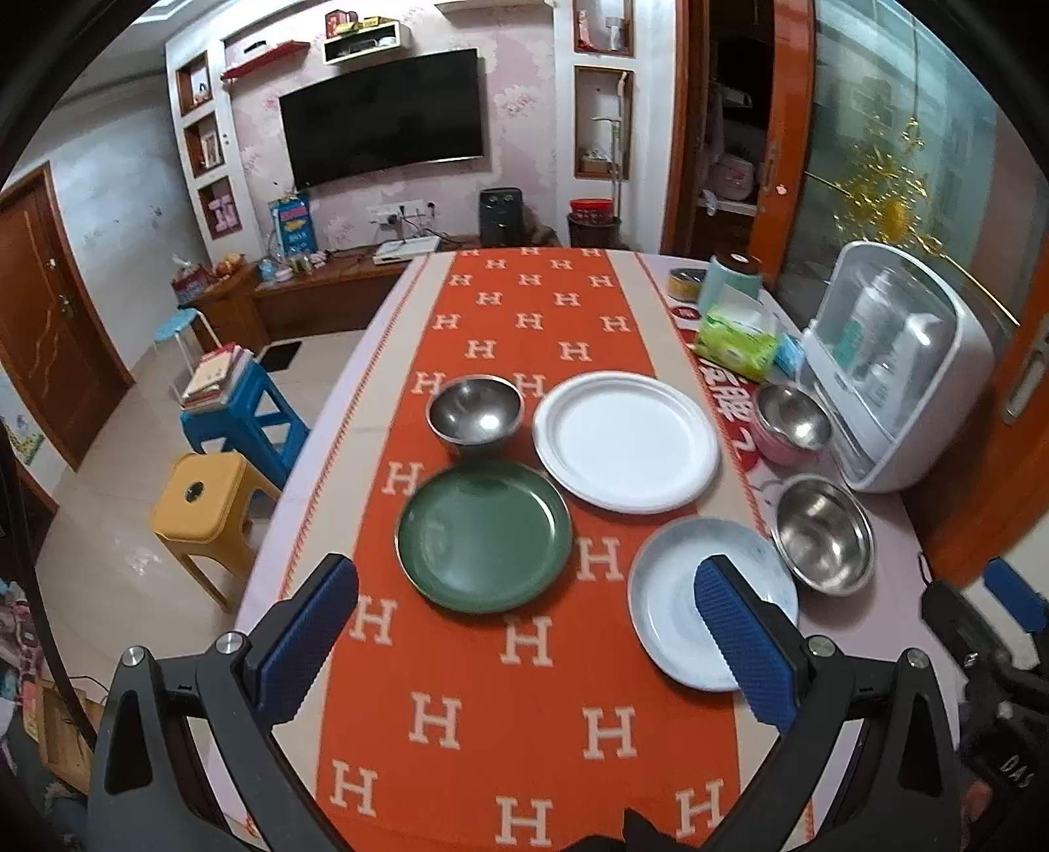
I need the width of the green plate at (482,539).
Around 0.175 m

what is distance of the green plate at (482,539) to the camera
Around 0.402 m

